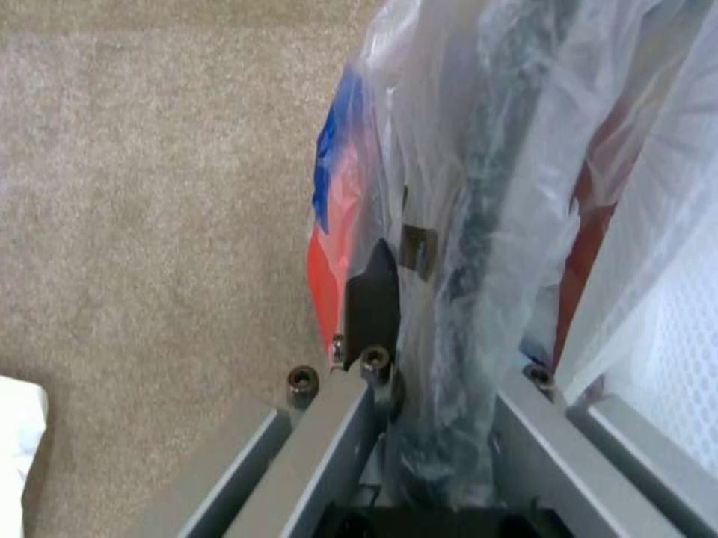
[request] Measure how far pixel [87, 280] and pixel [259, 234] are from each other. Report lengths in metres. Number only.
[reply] 0.185
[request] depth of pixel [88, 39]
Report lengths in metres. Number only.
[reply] 0.431
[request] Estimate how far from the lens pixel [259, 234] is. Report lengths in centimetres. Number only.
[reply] 40.2
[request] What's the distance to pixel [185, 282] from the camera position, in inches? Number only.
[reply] 15.3
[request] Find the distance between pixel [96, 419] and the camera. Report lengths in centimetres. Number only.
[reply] 35.9
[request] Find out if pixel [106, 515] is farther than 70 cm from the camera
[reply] No
